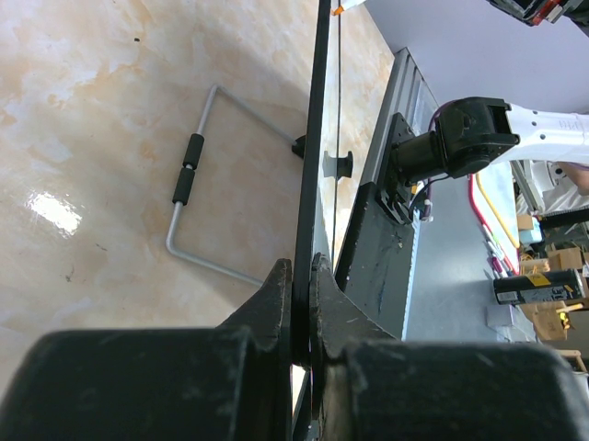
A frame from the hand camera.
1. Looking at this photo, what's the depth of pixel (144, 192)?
approx. 0.235 m
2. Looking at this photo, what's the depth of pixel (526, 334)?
approx. 0.716 m
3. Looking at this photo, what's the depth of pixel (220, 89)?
approx. 0.306 m
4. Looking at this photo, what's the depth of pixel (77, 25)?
approx. 0.226 m
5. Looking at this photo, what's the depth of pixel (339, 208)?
approx. 0.405 m
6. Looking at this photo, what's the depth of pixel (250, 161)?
approx. 0.315 m
